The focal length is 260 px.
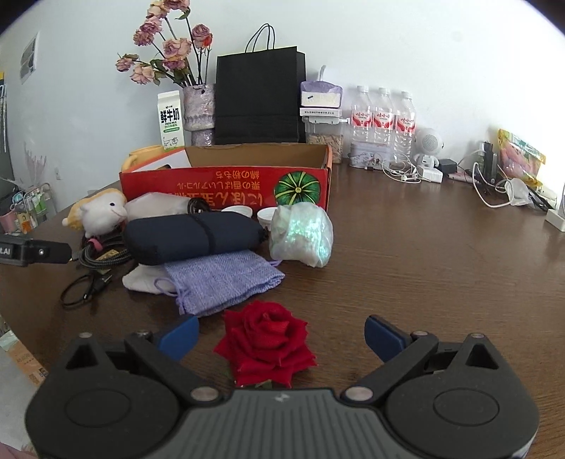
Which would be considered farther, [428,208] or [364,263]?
[428,208]

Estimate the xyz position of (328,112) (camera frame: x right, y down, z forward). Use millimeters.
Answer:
(110, -344, 560)

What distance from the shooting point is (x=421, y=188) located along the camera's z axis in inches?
19.64

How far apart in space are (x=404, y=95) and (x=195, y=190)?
617mm

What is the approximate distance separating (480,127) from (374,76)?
14.05 inches

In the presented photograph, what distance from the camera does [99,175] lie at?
1076 millimetres

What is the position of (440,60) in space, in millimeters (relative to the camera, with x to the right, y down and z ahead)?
(451, -558, 491)

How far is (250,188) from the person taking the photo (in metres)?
0.331

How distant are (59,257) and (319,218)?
23.8 centimetres

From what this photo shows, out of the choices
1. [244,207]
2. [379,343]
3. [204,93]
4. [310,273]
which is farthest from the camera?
[204,93]

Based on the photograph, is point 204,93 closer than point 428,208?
No

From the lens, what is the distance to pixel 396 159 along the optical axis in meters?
0.630

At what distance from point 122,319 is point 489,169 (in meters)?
0.866

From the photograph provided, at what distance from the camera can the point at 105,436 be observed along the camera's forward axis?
0.111 feet

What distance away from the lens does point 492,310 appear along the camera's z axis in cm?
18.6

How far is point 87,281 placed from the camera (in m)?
0.230

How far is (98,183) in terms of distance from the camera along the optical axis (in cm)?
110.5

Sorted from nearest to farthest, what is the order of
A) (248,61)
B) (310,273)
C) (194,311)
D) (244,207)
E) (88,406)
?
(88,406)
(194,311)
(310,273)
(244,207)
(248,61)

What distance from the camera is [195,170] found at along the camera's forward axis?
0.327 metres

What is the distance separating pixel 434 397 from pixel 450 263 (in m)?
0.259

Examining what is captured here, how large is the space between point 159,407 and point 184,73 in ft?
2.784

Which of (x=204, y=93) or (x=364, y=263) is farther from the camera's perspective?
(x=204, y=93)

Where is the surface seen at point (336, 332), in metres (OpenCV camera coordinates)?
(0.039, 0.056, 0.183)
